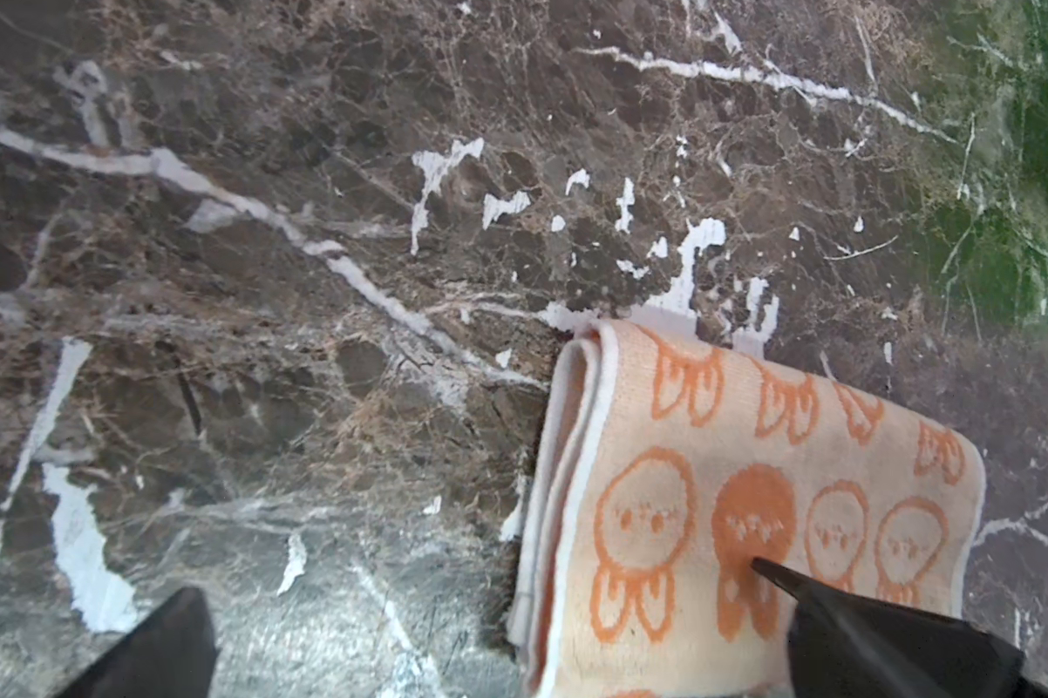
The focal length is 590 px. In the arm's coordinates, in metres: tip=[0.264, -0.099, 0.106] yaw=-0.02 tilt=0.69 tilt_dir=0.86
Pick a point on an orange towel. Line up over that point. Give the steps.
Orange towel: pixel (676, 455)
Going straight down, the gripper lands at: (337, 478)
Error right in the image ≈ 0.126 m
Error up in the image ≈ -0.004 m
Image right, in the arm's axes = (cos(yaw), sin(yaw)) = (cos(-0.02), sin(-0.02)) = (1.000, -0.020)
Image up, in the arm's axes = (-sin(yaw), cos(yaw)) = (0.020, 1.000)
Move = error right × image right + error up × image up = 0.126 × (1.000, -0.020) + (-0.004) × (0.020, 1.000) = (0.126, -0.007) m
Goal = tip + move = (0.264, -0.099) + (0.126, -0.007) = (0.390, -0.106) m
Distance to move = √(0.126² + (-0.007)²) = 0.126 m
Already lined up (within 0.02 m)? 0.126 ≥ 0.02, so no
